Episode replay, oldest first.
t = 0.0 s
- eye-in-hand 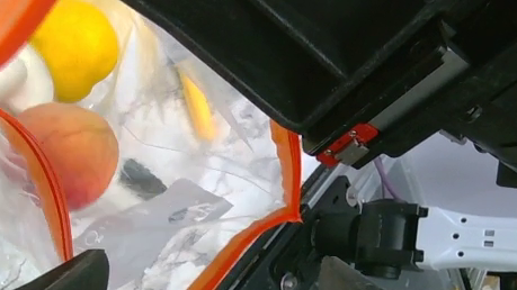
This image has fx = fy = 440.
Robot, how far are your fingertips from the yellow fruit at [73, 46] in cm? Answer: It's 22.1 cm.
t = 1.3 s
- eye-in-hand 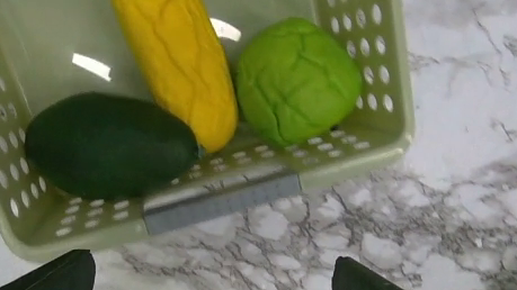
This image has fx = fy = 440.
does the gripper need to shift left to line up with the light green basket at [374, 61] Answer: No
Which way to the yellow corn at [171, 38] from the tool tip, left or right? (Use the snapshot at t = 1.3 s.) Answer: Left for the yellow corn at [171, 38].
